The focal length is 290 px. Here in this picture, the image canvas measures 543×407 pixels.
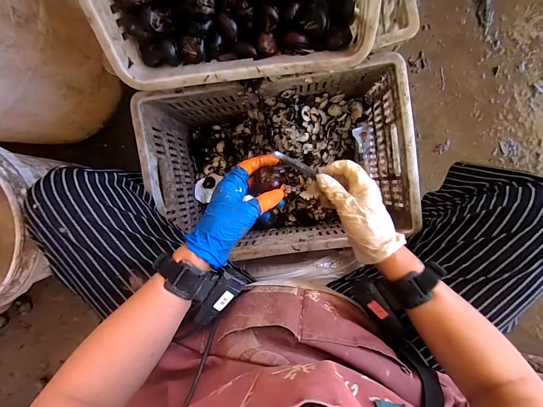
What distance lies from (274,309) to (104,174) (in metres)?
0.309

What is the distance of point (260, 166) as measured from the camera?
1.214 ft

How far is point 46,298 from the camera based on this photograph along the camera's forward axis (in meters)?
0.830

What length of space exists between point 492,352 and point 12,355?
1.216 meters

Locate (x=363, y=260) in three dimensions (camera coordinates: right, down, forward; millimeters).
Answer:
(116, 71, 357)

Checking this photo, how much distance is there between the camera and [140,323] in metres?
0.293

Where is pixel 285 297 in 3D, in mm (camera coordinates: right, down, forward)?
(18, 114, 350)

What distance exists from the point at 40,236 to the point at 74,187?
73mm

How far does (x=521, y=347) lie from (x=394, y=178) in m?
0.662

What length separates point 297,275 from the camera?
1.672ft

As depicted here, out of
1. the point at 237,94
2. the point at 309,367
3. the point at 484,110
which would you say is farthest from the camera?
the point at 484,110

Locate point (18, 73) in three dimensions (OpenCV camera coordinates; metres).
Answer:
(-0.402, -0.207, 0.469)

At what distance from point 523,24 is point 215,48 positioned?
2.622 ft

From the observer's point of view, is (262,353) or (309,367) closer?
(309,367)

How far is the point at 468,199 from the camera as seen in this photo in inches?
16.47

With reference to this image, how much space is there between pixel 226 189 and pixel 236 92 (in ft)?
0.823

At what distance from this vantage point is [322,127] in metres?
0.608

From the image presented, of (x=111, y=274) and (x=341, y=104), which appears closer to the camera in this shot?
(x=111, y=274)

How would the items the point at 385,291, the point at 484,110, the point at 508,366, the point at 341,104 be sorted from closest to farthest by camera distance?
the point at 508,366 → the point at 385,291 → the point at 341,104 → the point at 484,110

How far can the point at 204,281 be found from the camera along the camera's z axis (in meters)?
0.335

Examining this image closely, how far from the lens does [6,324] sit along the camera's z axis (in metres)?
0.852

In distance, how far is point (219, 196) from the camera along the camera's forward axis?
0.337 meters
